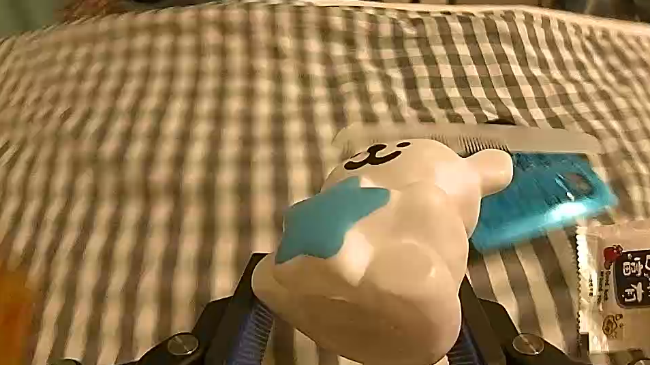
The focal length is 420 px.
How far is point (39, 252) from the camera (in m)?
0.16
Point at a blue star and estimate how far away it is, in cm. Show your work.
Location: (318, 223)
Edge pixels: (279, 247), (389, 192)
Size in the image = √((389 − 279)² + (247 − 192)²) = 123 px
Real size ≈ 2.7 cm
Distance = focal length × real size / size in the image = 420 × 2.7 / 123 = 9.2 cm
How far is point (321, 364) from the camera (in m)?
0.14
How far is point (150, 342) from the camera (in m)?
0.14
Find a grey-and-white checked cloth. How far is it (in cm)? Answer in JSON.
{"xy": [129, 155], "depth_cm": 19.7}
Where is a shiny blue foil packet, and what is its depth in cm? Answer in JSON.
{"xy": [552, 192], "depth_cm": 19.8}
